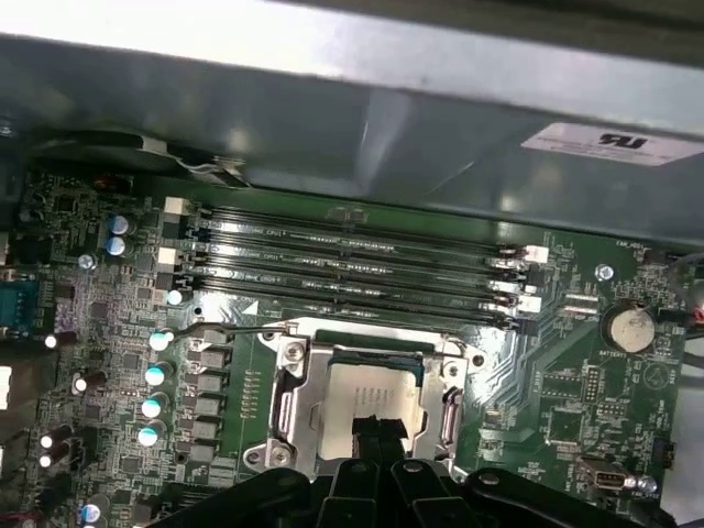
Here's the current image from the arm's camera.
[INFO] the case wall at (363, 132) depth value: 11 cm.
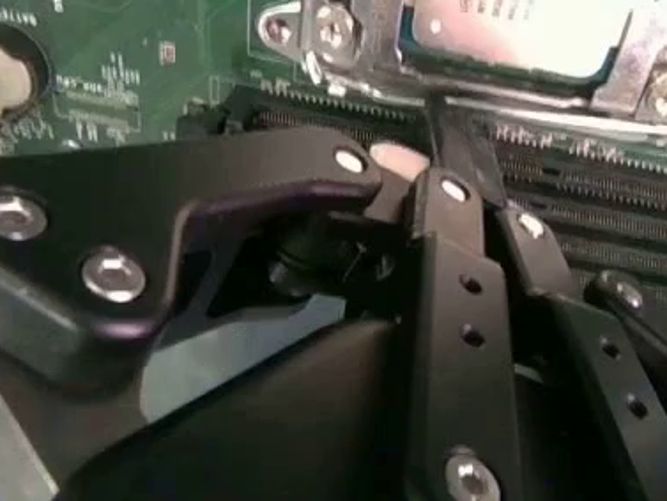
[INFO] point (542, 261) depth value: 11 cm.
